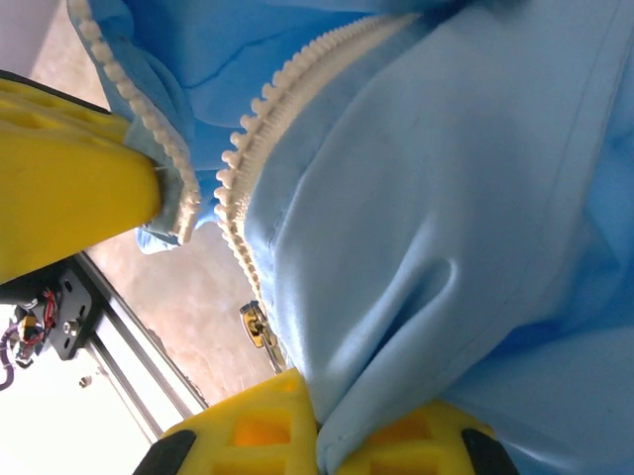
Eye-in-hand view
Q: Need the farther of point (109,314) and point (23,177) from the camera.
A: Point (109,314).
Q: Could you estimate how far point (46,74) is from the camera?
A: 470mm.
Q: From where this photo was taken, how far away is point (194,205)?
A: 95mm.
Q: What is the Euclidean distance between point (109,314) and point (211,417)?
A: 312mm.
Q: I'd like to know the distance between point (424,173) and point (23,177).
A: 84mm.
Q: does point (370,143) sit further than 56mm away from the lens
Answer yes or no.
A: Yes.
